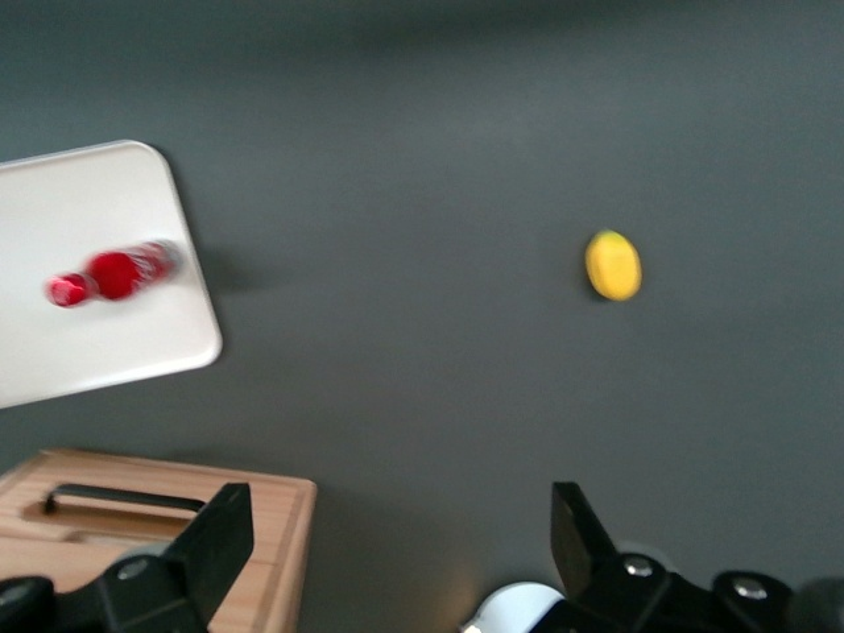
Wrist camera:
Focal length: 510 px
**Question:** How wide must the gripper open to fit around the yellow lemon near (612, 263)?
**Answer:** About 6.3 cm.

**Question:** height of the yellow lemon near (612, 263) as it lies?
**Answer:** About 4.2 cm.

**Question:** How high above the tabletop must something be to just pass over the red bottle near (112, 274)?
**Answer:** About 16.6 cm.

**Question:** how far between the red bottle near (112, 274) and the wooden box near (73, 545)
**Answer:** About 25.4 cm.

